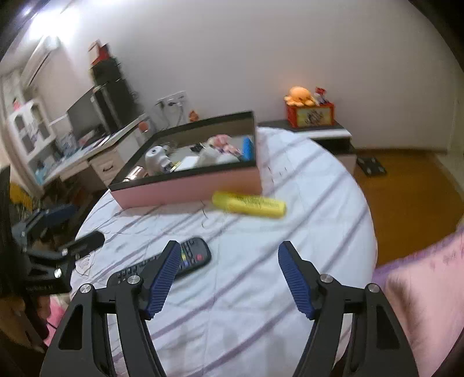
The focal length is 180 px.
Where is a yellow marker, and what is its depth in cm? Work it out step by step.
Position in the image: (249, 204)
Edges: (247, 215), (250, 194)
Size in the image = sqrt((250 - 247)**2 + (215 - 194)**2) = 21 px
Actual size ~ 2.8 cm
Distance = focal length * actual size / size in the image = 180 * 2.8 / 21 = 24.0 cm
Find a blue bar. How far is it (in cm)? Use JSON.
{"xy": [247, 149], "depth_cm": 31.1}
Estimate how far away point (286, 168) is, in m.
0.28
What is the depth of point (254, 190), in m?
0.25
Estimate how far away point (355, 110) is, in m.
1.08
